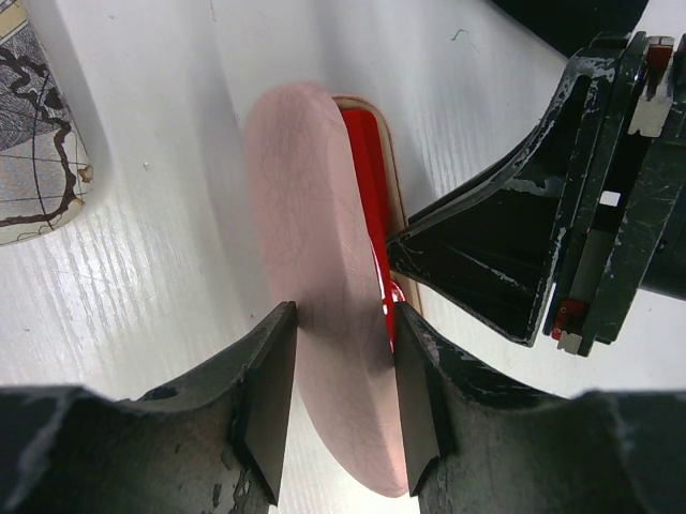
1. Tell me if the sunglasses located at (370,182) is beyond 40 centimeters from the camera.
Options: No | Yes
No
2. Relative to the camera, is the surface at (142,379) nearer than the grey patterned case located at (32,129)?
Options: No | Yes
No
